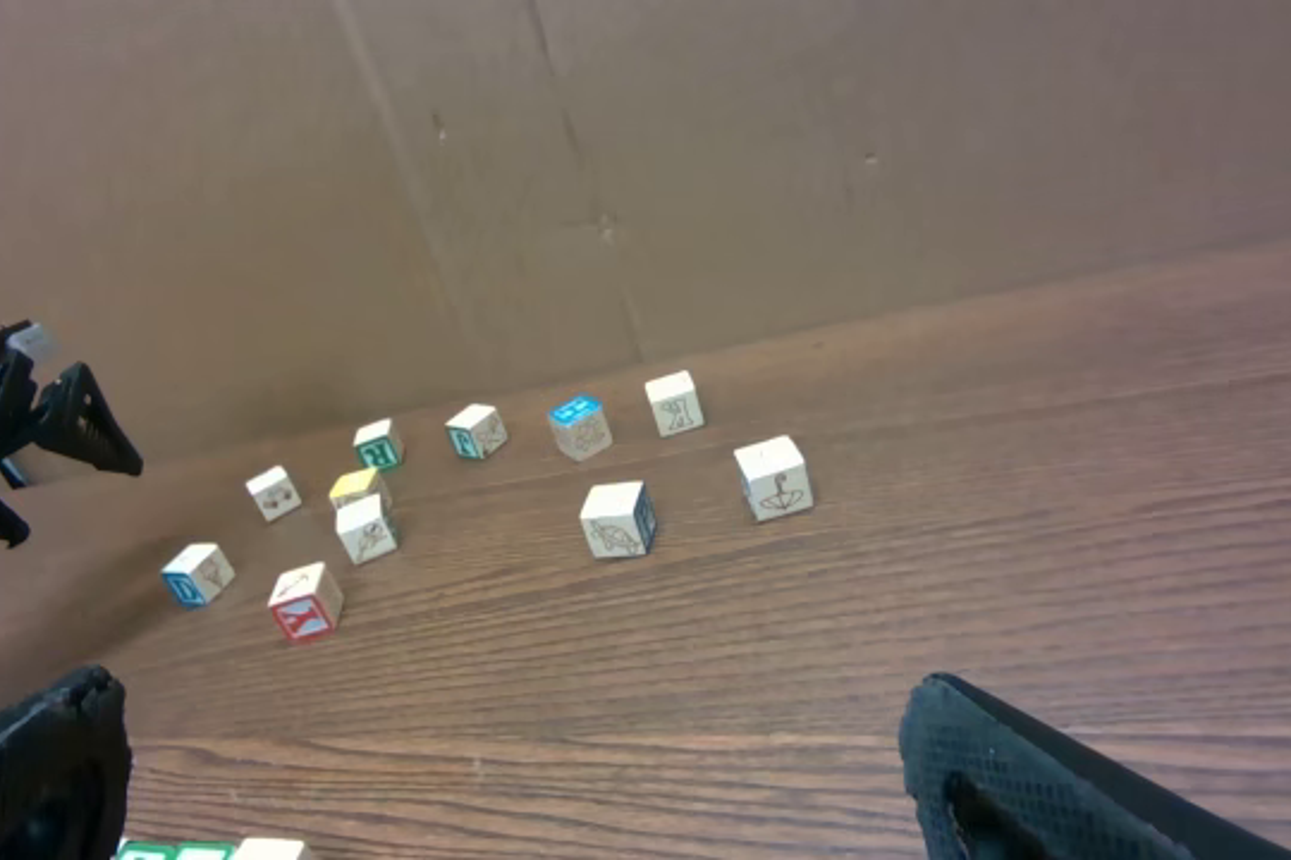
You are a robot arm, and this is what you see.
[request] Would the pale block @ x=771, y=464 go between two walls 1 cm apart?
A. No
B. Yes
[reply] A
